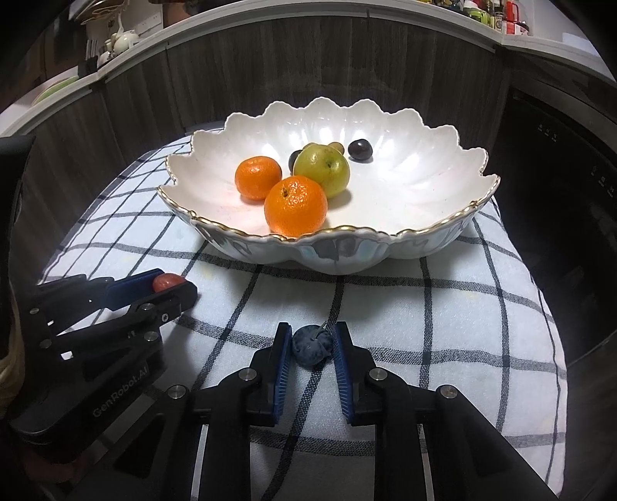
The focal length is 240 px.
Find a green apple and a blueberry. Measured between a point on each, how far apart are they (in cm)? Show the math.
Green apple: pixel (322, 164), depth: about 17.4 cm
Blueberry: pixel (311, 341), depth: about 11.5 cm
Gap in the image plane: about 11.7 cm
Depth gap = 17.4 - 11.5 = 5.9 cm
Straight-line distance = sqrt(gap in the image plane^2 + depth gap^2) = sqrt(11.7^2 + 5.9^2) = 13.1 cm
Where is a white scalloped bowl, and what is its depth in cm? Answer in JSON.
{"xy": [405, 202], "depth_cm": 20.4}
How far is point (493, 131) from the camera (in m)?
0.461
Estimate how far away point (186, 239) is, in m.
0.194
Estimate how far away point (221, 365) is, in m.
0.122
